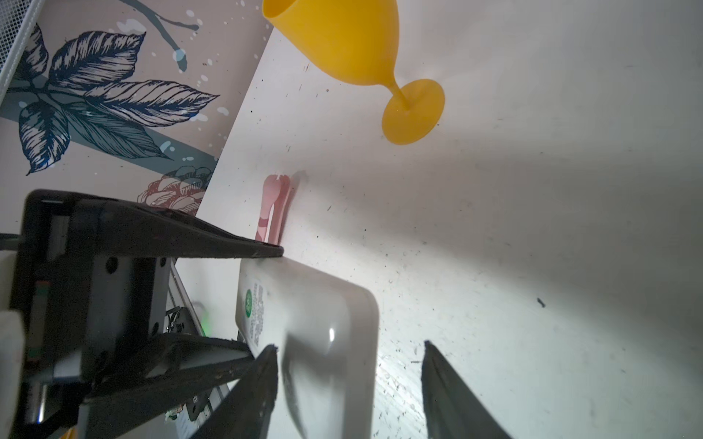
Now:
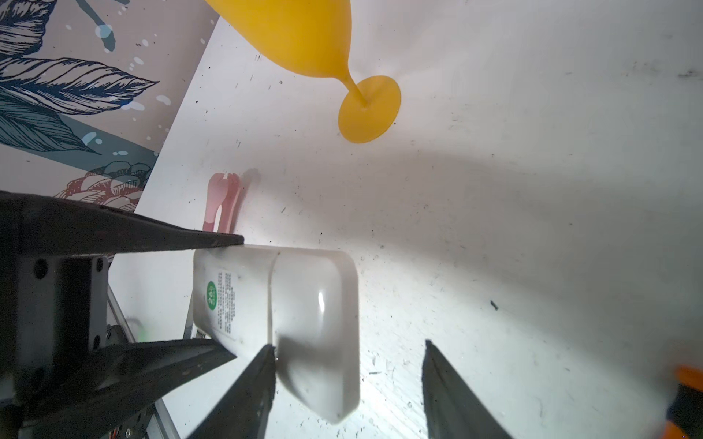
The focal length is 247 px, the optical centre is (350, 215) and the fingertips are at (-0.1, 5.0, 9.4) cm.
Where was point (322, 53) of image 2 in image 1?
[370, 62]
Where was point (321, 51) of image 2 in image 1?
[369, 61]
